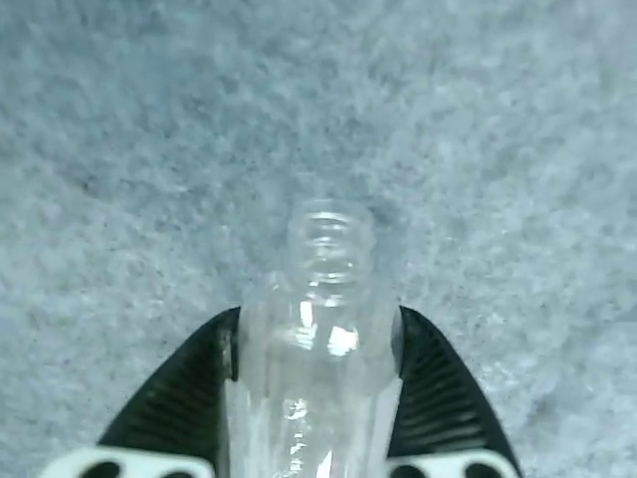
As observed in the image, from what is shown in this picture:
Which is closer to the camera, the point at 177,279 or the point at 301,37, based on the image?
the point at 301,37

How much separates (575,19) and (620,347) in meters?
0.094

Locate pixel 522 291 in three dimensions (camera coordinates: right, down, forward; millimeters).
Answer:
(55, 15, 128)

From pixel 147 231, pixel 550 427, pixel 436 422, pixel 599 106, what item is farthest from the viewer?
pixel 550 427

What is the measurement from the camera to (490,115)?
10.7 cm

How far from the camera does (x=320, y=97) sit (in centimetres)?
10.8

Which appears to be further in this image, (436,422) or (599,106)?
(599,106)

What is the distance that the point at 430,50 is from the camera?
0.335 feet

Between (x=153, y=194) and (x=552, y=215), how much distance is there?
10.6cm

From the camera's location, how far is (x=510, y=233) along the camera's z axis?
0.120 meters

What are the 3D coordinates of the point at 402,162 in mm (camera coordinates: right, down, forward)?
(18, -19, 114)

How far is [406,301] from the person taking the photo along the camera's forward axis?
13.3 cm

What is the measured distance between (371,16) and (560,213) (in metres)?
0.069

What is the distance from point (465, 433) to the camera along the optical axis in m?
0.081

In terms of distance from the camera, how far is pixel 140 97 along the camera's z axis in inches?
4.37

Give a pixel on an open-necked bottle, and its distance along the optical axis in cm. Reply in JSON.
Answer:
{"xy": [327, 249], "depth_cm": 11.6}

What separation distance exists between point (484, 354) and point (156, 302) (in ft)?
0.337

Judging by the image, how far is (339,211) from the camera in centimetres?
11.8
